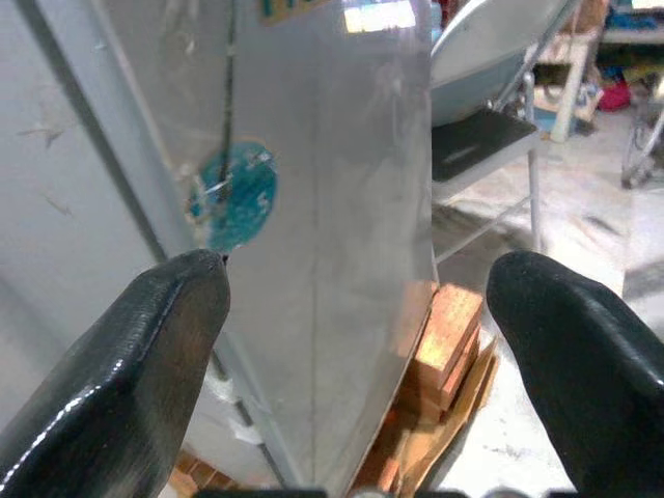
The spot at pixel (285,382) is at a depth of 15 in.
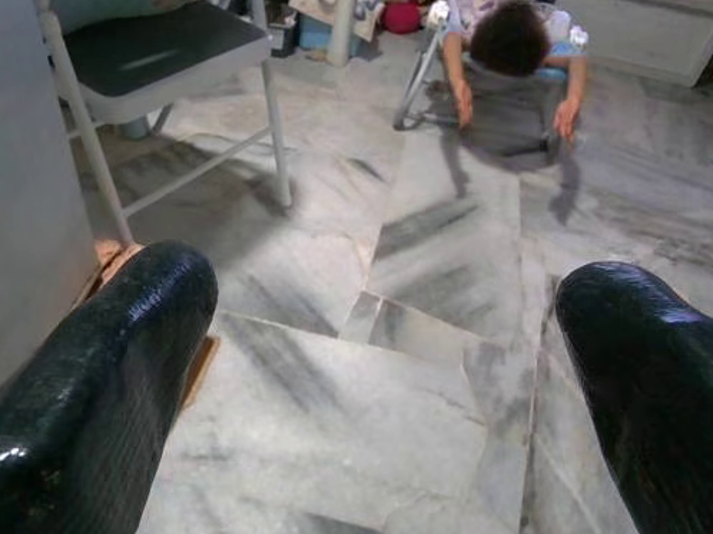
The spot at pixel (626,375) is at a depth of 3 in.
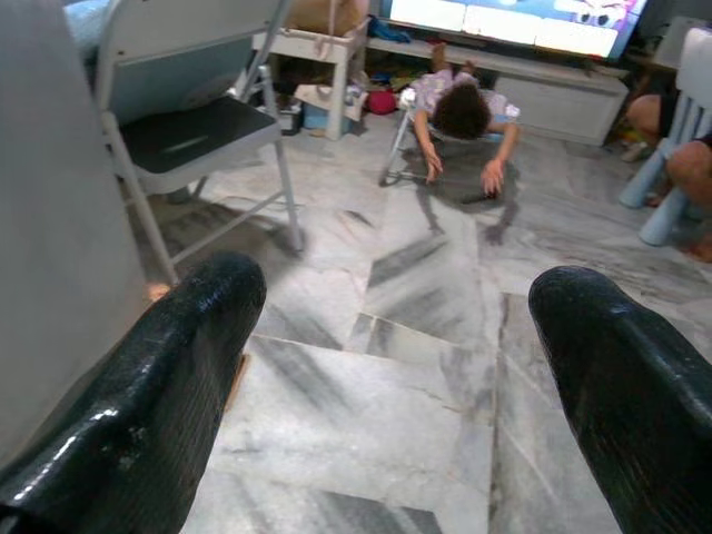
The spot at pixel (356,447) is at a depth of 34 in.
